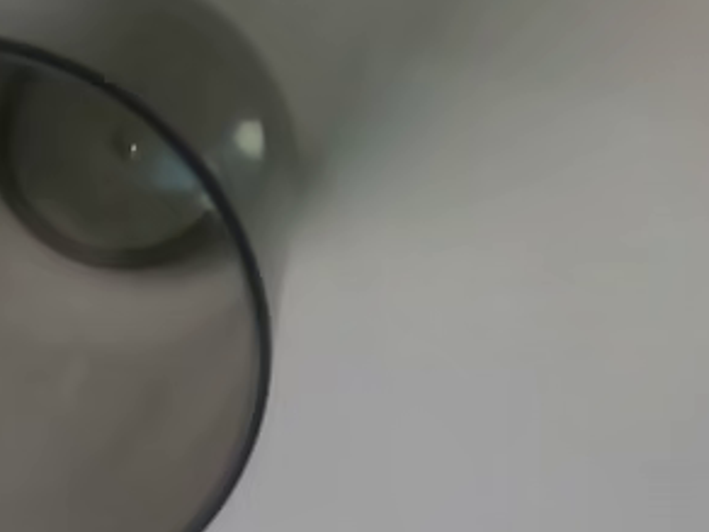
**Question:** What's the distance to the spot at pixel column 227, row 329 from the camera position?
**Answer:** Looks like 25.1 centimeters.

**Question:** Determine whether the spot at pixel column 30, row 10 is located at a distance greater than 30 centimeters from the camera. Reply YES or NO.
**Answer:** NO

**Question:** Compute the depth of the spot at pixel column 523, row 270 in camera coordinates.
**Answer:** Estimated at 25.6 centimeters.

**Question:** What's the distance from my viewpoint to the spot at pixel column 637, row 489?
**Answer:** I'd say 26.7 centimeters.

